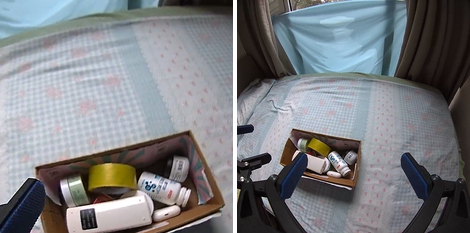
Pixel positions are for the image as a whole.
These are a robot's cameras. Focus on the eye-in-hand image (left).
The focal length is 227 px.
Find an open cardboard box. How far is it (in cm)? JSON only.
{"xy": [209, 186], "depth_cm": 40.7}
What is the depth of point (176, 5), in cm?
89.3
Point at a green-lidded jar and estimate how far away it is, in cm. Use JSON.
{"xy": [74, 190], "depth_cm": 40.8}
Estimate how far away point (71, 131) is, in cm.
54.3
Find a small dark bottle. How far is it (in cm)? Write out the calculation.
Position in the image: (178, 168)
Endpoints: (174, 180), (180, 156)
Apparent size = sqrt((180 - 174)^2 + (180 - 156)^2) = 25 px
Physical size: about 5.3 cm
Distance from the camera = focal length * physical size / apparent size = 227 * 5.3 / 25 = 48.1 cm
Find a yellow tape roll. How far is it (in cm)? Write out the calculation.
Position in the image: (112, 176)
Endpoints: (88, 178), (135, 175)
Apparent size = sqrt((135 - 88)^2 + (178 - 175)^2) = 47 px
Physical size: about 9.2 cm
Distance from the camera = focal length * physical size / apparent size = 227 * 9.2 / 47 = 44.4 cm
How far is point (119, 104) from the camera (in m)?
0.587
